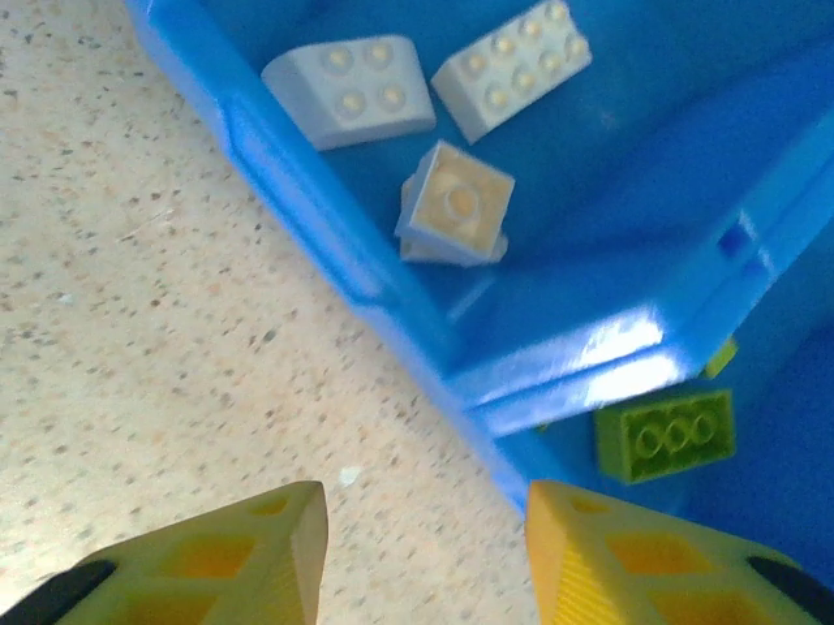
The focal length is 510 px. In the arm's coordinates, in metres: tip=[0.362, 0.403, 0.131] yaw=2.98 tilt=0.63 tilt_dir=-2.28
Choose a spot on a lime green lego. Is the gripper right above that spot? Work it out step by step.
Lime green lego: at (647, 442)
Where the gripper would land: (320, 426)
Gap right in the image ≈ 0.141 m
Gap up in the image ≈ -0.013 m
Image right, in the arm's axes = (cos(yaw), sin(yaw)) = (cos(2.98), sin(2.98)) = (-0.987, 0.161)
Image up, in the arm's axes = (-sin(yaw), cos(yaw)) = (-0.161, -0.987)
Move = gap right × image right + gap up × image up = 0.141 × (-0.987, 0.161) + (-0.013) × (-0.161, -0.987) = (-0.137, 0.036) m
Goal = tip + move = (0.362, 0.403) + (-0.137, 0.036) = (0.225, 0.439) m
Distance to move = √((-0.137)² + 0.036²) = 0.142 m
Lined up (within 0.02 m)? 0.142 ≥ 0.02, so no
